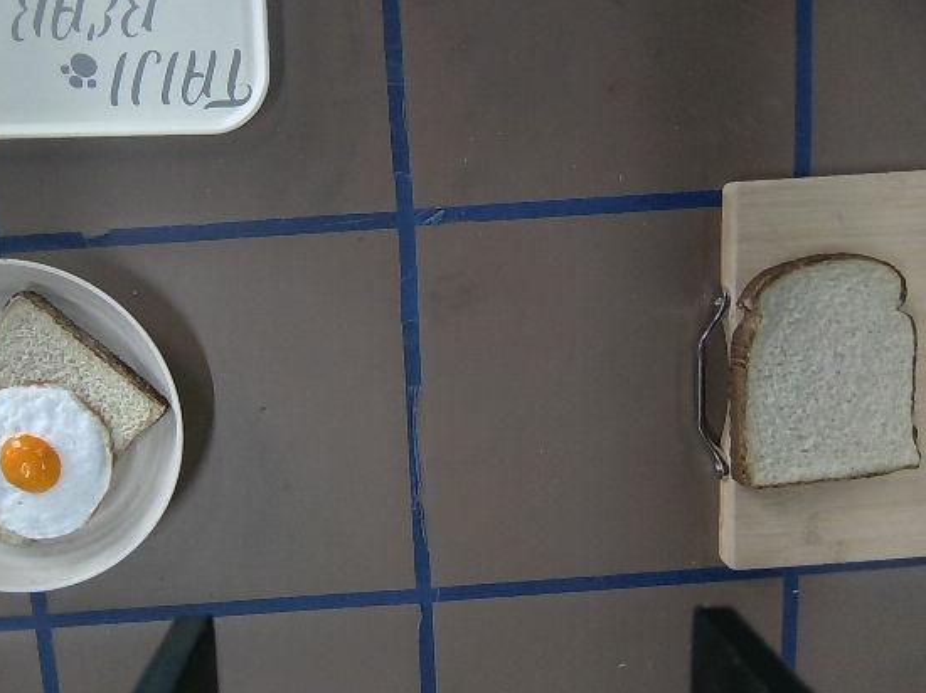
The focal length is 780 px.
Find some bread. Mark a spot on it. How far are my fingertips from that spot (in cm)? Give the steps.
Where the fingertips would meet: pixel (448, 628), depth ~ 16.0 cm
Bread: pixel (822, 342), depth ~ 45.2 cm
Forward = object depth - fingertip depth = 45.2 - 16.0 = 29.2 cm
Right of the fingertips ~ 23.8 cm
Down from the fingertips ~ -6.0 cm
Total distance = sqrt(forward**2 + right**2 + down**2) = sqrt(29.2**2 + 23.8**2 + (-6.0)**2) = 38.1 cm
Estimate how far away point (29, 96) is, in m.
0.44
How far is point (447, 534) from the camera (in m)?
0.49
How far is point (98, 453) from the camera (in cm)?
45.3
